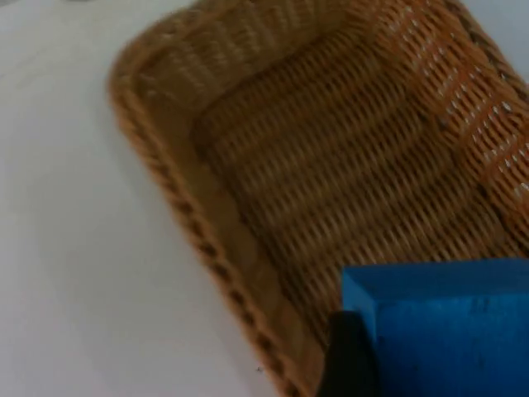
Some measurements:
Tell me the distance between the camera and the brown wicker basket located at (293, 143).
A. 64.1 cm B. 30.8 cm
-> B. 30.8 cm
